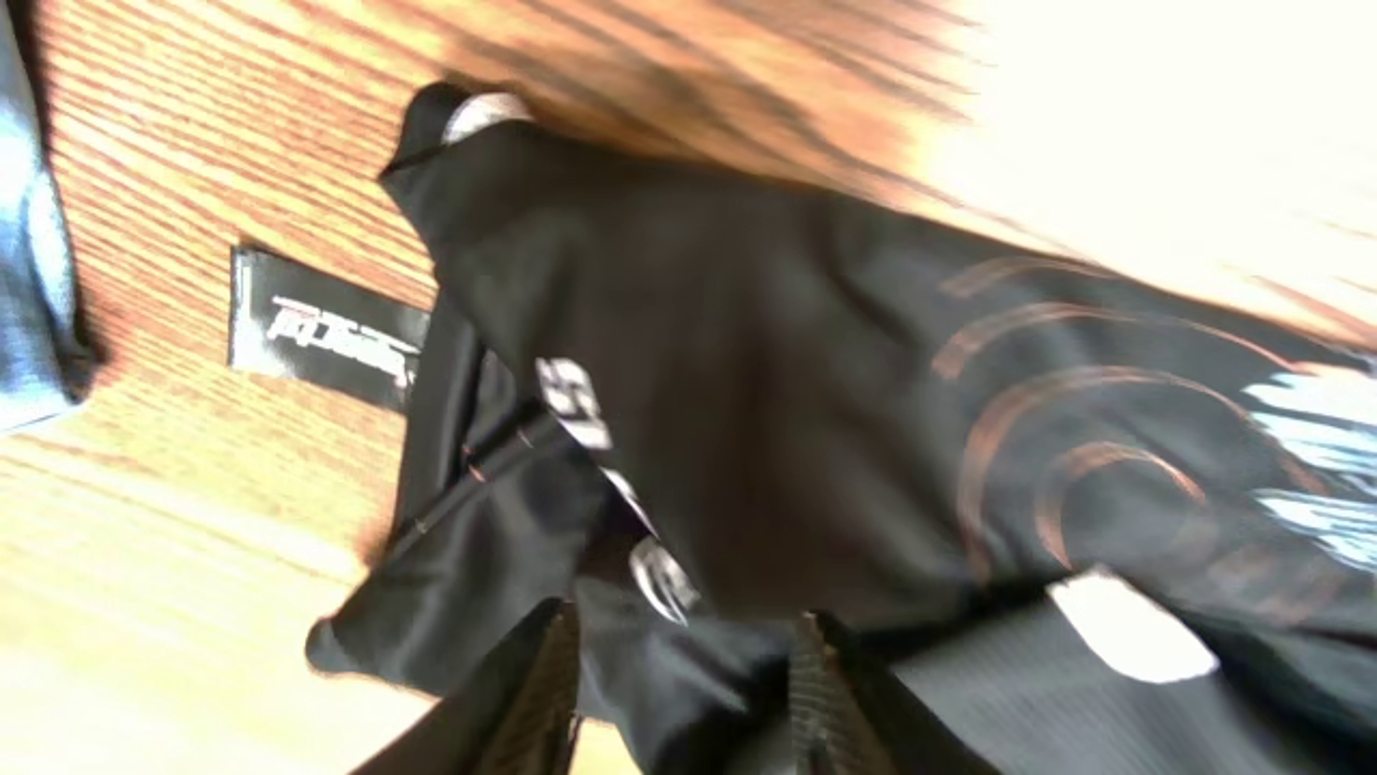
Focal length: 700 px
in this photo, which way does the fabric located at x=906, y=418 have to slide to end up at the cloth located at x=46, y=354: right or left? left
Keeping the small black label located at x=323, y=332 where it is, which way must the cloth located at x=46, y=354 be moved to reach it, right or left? right
